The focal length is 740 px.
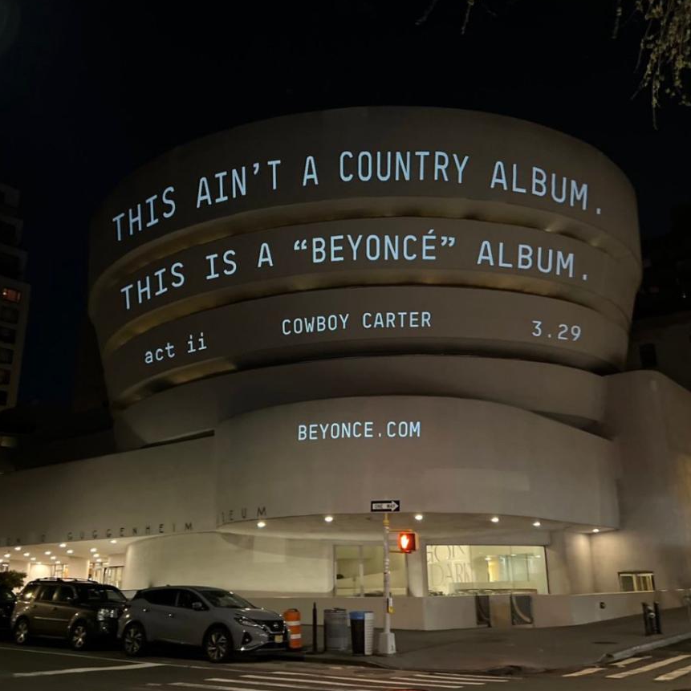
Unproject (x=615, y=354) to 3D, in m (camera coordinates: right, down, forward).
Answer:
(14.00, 0.45, 38.68)

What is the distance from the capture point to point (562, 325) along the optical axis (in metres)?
34.2

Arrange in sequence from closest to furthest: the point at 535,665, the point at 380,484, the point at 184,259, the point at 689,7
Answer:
the point at 689,7
the point at 535,665
the point at 380,484
the point at 184,259

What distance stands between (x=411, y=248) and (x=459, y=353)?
5.18m

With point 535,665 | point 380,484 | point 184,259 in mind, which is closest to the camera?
point 535,665

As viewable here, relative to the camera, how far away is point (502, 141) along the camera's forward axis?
3233cm

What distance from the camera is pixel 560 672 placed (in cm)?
1618

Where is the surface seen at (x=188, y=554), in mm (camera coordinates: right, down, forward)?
(-7746, 10308, 36595)

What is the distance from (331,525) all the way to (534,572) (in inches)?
486

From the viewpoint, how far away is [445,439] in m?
28.8

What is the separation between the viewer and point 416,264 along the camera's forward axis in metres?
31.5

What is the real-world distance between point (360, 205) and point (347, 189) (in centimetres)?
93

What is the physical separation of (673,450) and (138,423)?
1114 inches

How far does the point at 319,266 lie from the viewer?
31593 mm

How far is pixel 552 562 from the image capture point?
37123 mm

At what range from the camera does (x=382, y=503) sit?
20.5 metres

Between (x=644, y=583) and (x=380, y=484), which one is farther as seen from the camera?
(x=644, y=583)

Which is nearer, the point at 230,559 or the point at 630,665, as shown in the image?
the point at 630,665

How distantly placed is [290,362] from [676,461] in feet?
70.7

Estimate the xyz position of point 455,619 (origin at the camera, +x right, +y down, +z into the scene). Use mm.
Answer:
(3709, 9259, 25088)

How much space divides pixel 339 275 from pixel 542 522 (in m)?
13.6

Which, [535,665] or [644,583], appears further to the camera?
[644,583]

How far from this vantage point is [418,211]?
32158 millimetres
